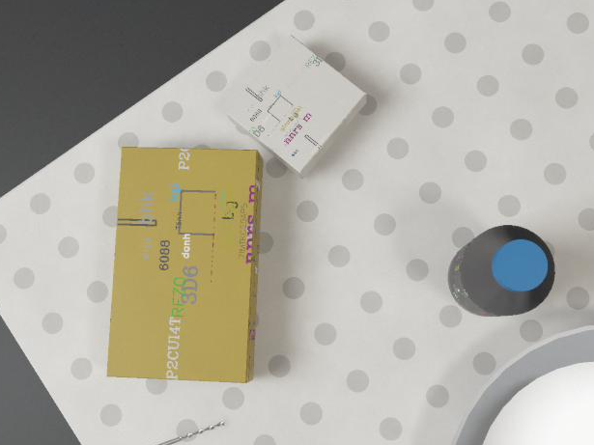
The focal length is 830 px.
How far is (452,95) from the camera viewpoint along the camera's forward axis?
632mm

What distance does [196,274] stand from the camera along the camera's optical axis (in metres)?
0.59

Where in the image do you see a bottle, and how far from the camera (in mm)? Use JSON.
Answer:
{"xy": [501, 272], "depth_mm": 482}

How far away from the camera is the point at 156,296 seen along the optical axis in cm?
59.2

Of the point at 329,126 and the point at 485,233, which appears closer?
the point at 485,233

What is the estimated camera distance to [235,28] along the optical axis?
1.64 meters

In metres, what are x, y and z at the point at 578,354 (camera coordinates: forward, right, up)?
(0.586, 0.198, -0.093)

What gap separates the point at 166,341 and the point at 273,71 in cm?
21.1

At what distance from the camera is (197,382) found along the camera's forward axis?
62.0 centimetres

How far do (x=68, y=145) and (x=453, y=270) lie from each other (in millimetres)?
1211

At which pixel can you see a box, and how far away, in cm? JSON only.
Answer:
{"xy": [297, 106], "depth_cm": 61.1}

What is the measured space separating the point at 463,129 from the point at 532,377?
0.621 ft

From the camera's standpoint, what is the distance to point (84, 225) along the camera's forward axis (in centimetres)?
64.1

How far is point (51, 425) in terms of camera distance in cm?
157.0

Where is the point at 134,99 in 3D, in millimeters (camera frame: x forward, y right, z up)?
(1636, -319, 241)

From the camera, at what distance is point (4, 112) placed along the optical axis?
1.65 meters

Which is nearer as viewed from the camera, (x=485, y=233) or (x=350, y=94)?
(x=485, y=233)

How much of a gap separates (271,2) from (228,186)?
1119 mm
